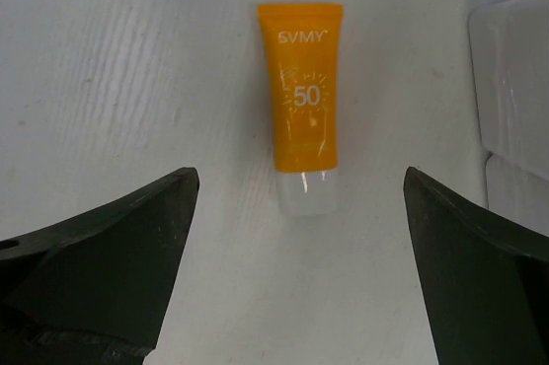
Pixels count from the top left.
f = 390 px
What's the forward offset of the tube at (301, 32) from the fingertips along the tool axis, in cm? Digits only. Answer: 8.6
